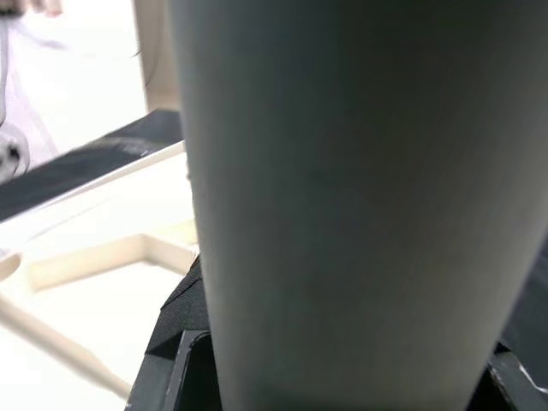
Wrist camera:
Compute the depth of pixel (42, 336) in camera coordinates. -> Depth: 263mm.
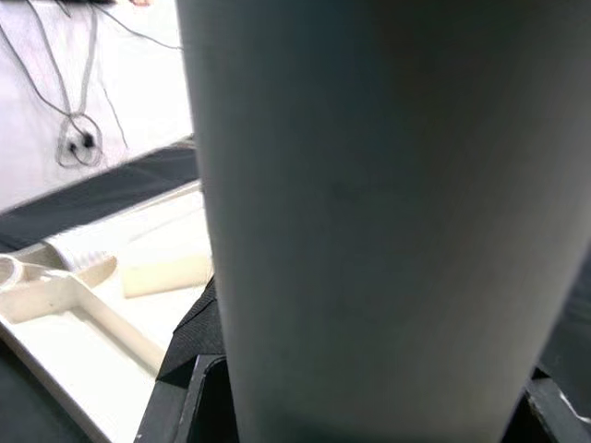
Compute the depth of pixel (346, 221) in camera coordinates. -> Depth: 45mm.
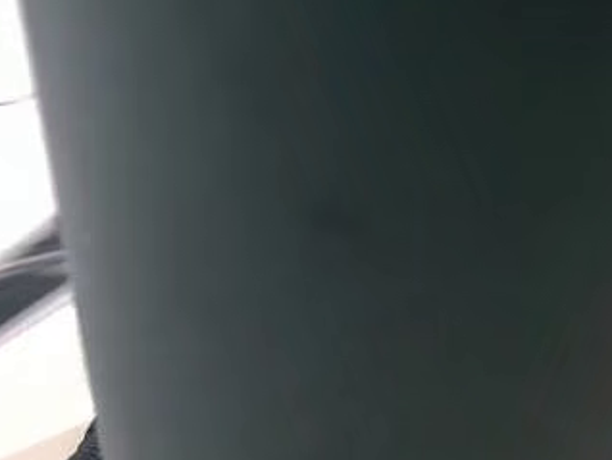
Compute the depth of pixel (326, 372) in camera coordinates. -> Depth: 47mm.
